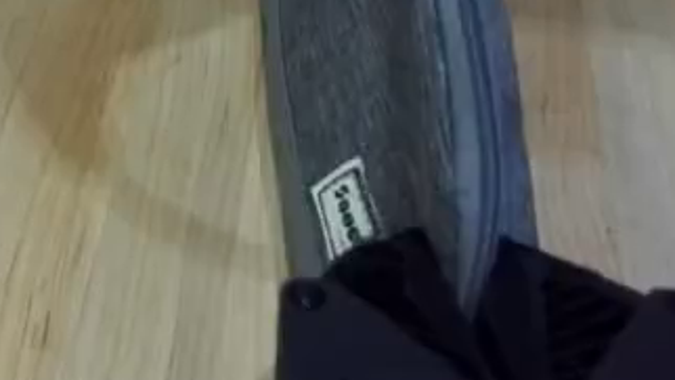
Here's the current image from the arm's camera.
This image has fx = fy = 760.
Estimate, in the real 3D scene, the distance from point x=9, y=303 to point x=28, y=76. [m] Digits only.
0.094
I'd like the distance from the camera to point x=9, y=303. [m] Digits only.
0.237
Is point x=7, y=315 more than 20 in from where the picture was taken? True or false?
false
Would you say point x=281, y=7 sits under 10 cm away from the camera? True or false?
false
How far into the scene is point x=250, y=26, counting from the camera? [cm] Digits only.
31.5
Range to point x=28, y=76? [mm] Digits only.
284
